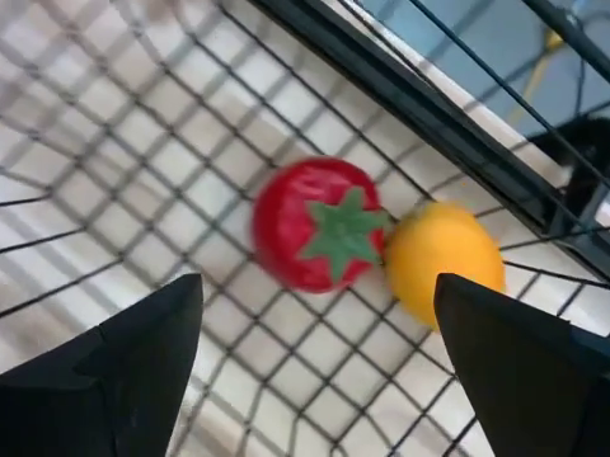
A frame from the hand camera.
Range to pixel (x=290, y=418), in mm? 249mm.
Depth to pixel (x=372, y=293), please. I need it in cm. 25.5cm.
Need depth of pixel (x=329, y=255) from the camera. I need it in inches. Maybe 7.5in.
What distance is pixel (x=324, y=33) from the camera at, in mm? Somewhere near 238mm.
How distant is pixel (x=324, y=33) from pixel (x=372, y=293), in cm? It's about 15.7cm.
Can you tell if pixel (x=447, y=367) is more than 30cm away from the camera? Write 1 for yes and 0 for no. 0
